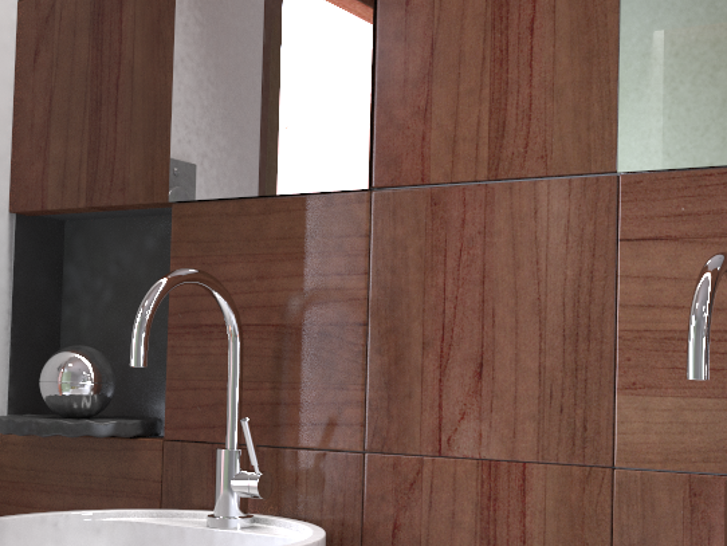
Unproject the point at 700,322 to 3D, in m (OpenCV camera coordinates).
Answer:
(0.29, 0.04, 0.99)

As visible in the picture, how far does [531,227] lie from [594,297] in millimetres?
110

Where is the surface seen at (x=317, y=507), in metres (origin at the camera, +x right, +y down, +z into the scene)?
(-0.06, 0.29, 1.45)

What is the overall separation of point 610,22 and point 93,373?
83 centimetres

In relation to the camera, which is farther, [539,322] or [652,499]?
[539,322]

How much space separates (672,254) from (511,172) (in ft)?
0.70

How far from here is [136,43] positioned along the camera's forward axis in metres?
1.68

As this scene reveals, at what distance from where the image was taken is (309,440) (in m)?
1.47

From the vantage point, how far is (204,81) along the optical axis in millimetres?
1603

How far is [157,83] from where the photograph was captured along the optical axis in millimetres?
1652

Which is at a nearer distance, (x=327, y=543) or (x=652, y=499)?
(x=652, y=499)

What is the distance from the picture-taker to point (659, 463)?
123 cm

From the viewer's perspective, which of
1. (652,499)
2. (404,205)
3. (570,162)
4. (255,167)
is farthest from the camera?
(255,167)

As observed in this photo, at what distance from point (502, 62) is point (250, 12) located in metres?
0.38

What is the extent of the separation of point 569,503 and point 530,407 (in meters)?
0.11

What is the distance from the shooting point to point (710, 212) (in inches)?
48.2

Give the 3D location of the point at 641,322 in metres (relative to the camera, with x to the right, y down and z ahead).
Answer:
(0.30, 0.05, 1.25)

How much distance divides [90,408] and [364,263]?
46 centimetres

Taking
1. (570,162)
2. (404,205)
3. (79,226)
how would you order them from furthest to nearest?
(79,226) → (404,205) → (570,162)

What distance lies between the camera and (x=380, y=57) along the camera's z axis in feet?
4.79

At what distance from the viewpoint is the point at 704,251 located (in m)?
1.22

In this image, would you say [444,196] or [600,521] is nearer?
[600,521]

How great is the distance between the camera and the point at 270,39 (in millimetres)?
1549
